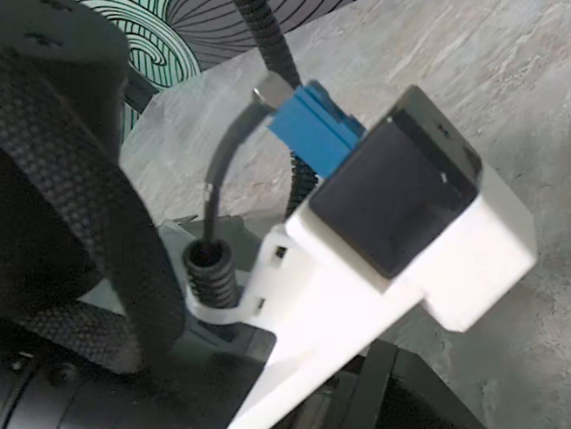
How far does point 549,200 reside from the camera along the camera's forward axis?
0.922ft

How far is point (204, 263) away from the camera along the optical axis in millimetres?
157

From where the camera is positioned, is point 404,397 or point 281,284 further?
point 404,397

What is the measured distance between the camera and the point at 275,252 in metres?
0.160

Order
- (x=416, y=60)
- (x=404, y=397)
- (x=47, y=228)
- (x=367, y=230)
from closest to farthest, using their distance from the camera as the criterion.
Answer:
(x=367, y=230)
(x=47, y=228)
(x=404, y=397)
(x=416, y=60)

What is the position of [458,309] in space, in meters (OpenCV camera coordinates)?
(0.039, 0.020, 0.135)

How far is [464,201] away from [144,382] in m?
0.097

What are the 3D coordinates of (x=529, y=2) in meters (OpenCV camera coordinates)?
(0.165, -0.142, 0.404)

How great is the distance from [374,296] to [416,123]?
1.50 inches

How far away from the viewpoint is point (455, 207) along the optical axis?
12.9 cm

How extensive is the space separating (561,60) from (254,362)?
264 mm

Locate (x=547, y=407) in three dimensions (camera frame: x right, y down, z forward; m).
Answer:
(0.101, 0.072, 0.216)

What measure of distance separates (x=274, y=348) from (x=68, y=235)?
0.166ft

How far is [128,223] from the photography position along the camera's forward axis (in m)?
0.142

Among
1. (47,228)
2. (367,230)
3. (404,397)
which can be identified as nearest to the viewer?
(367,230)

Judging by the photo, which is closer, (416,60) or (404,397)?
(404,397)

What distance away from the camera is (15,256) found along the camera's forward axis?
0.525 feet

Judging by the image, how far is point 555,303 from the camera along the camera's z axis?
0.793 feet

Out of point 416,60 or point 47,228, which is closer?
point 47,228

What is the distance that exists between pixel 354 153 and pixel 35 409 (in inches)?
3.93

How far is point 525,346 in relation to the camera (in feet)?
0.793

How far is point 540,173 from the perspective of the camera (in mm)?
298
